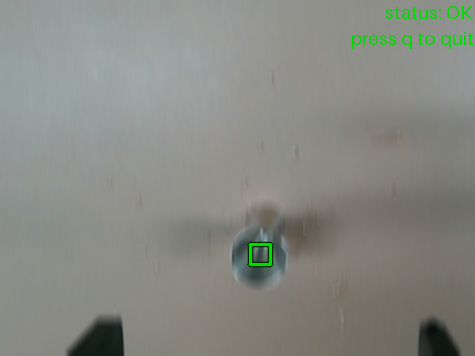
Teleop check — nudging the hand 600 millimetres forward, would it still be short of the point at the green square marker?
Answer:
no
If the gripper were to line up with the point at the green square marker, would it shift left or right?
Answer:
left
